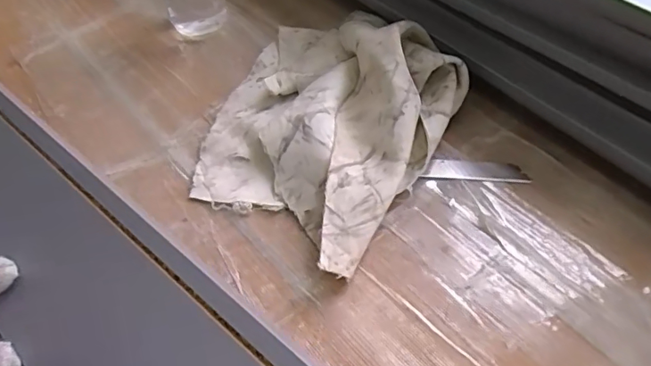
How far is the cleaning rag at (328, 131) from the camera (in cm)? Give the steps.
Opposite edges: (438, 51), (319, 269)
True size ~ 19.8 cm
Size in pixels = sqrt((438 - 319)**2 + (269 - 51)**2) = 248 px
Focal length ~ 500 px
Depth = focal length * true size / size in pixels = 500 * 19.8 / 248 = 39.9 cm
